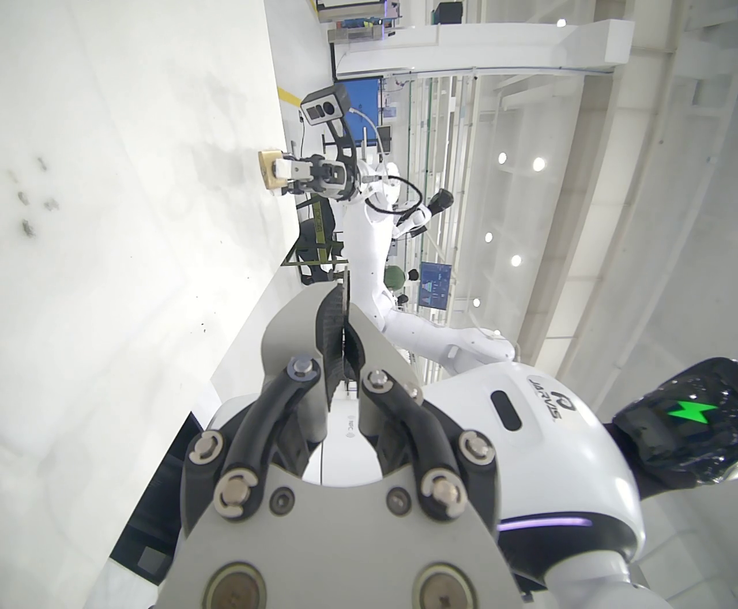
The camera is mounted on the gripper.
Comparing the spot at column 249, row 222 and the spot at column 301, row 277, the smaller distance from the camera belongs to the spot at column 249, row 222.
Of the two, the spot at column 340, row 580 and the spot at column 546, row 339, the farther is the spot at column 546, row 339.
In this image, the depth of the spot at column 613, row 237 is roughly 3.33 m.
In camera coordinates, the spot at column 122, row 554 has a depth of 0.46 m.
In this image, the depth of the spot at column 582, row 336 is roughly 3.98 m.
